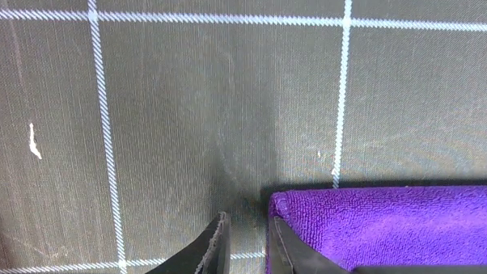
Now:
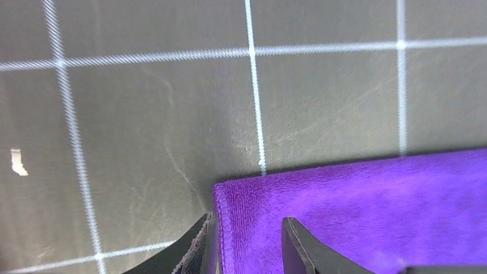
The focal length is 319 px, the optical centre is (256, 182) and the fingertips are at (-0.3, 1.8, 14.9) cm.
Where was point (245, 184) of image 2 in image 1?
[314, 200]
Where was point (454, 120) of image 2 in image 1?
out of view
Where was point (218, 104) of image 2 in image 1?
[292, 91]
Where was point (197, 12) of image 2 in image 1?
out of view
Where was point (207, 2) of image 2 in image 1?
out of view
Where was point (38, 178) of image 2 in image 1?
[56, 163]
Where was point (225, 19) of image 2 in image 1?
out of view
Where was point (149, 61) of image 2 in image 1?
[207, 21]
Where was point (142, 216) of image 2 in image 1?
[178, 222]
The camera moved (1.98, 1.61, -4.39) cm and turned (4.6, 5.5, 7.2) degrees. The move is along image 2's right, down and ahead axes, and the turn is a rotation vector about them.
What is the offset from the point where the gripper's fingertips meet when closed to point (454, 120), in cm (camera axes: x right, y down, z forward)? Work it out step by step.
In image 1: out of view, so can't triangulate
Depth by eye ≈ 23.3 cm
Right of the camera ≈ 14.7 cm
Down from the camera ≈ -4.7 cm
Offset = (right, down, depth) − fingertips = (14.7, -4.7, 23.3) − (-0.3, 1.8, 14.9) = (15.0, -6.5, 8.4) cm
Would the fingertips close on that exact spot? no
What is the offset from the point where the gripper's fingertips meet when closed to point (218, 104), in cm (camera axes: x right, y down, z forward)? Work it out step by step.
In image 1: (292, 91)
Lens distortion: small
Corrected for the turn = (292, 91) rotated by (-4.6, -5.5, -7.2) degrees = (251, 117)
Parallax in x = 251 − 218 = 33 px
Pixels from centre = 251 − 256 = -5 px
Depth = (focal length × move right − pixels from centre × move ahead) / parallax = (319 × 1.98 − (-5) × (-4.39)) / 33 = (631.62 − 21.95) / 33 = 609.67 / 33 = 18.5 cm
Right of the camera = (x − centre x) × depth / focal length = (218 − 256) × 18.5 / 319 = -2.2 cm
Down from the camera = (y − centre y) × depth / focal length = (104 − 182) × 18.5 / 319 = -4.5 cm
Offset = (right, down, depth) − fingertips = (-2.2, -4.5, 18.5) − (-0.3, 1.8, 14.9) = (-1.9, -6.3, 3.6) cm
Would the fingertips close on that exact spot? no
